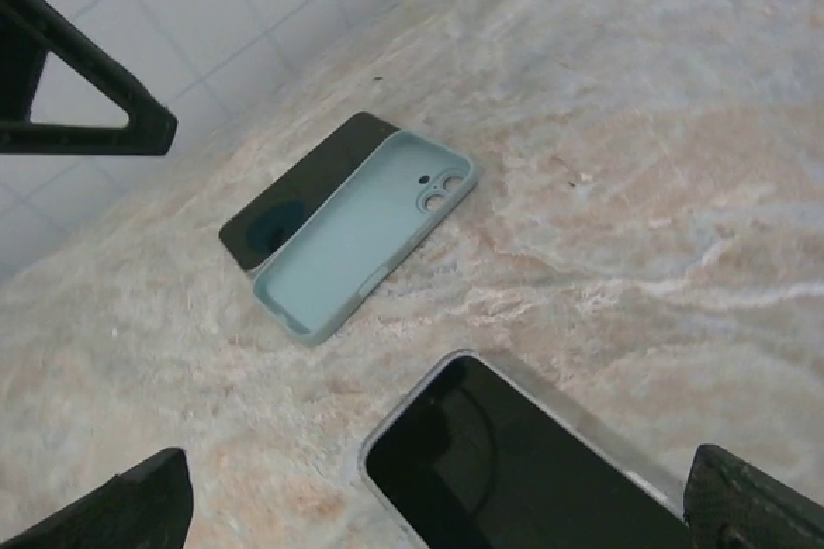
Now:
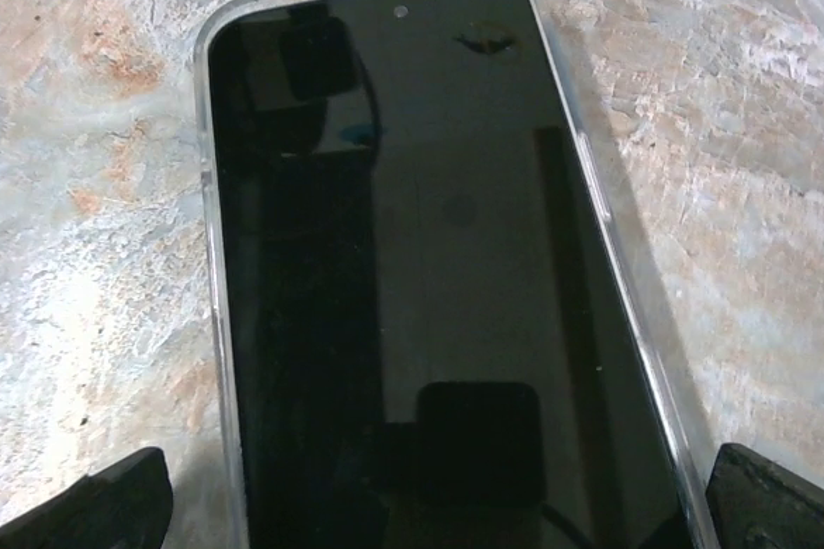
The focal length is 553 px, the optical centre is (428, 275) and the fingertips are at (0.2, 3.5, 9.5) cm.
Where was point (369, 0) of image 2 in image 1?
[417, 404]
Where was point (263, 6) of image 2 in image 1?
[378, 436]
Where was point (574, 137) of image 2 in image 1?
[535, 402]
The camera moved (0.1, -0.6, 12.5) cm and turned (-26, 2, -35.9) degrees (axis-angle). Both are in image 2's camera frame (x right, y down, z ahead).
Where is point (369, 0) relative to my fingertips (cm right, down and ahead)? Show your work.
Match in image 1: (417, 404)
Lens distortion: small
With the camera's turn undone = (417, 404) rotated by (26, -2, 35.9) degrees = (402, 128)
Shift in y = 128 - 0 = 128 px
Pixels from centre = 128 - 275 = -147 px
Depth = (focal length · move down - pixels from centre · move ahead) / shift = (553 · (-0.6) - (-147) · 12.5) / 128 = (-331.8 - (-1837.5)) / 128 = 1505.7 / 128 = 11.8 cm
Right of the camera = (x - centre x) · depth / focal length = (369 - 428) · 11.8 / 553 = -1.3 cm
Down from the camera = (y - centre y) · depth / focal length = (0 - 275) · 11.8 / 553 = -5.9 cm
From the fingertips = (right, down, depth) - fingertips = (-1.3, -5.9, 11.8) - (0.2, 3.5, 9.5) = (-1.5, -9.4, 2.3) cm
If I closed now, would that point be between the fingertips? no
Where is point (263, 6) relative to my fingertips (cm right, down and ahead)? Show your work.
Match in image 1: (378, 436)
Lens distortion: small
With the camera's turn undone = (378, 436) rotated by (26, -2, 35.9) degrees = (353, 130)
Shift in y = 130 - 6 = 124 px
Pixels from centre = 130 - 275 = -145 px
Depth = (focal length · move down - pixels from centre · move ahead) / shift = (553 · (-0.6) - (-145) · 12.5) / 124 = (-331.8 - (-1812.5)) / 124 = 1480.7 / 124 = 11.9 cm
Right of the camera = (x - centre x) · depth / focal length = (263 - 428) · 11.9 / 553 = -3.6 cm
Down from the camera = (y - centre y) · depth / focal length = (6 - 275) · 11.9 / 553 = -5.8 cm
From the fingertips = (right, down, depth) - fingertips = (-3.6, -5.8, 11.9) - (0.2, 3.5, 9.5) = (-3.8, -9.3, 2.4) cm
If I closed now, would that point be between the fingertips? no
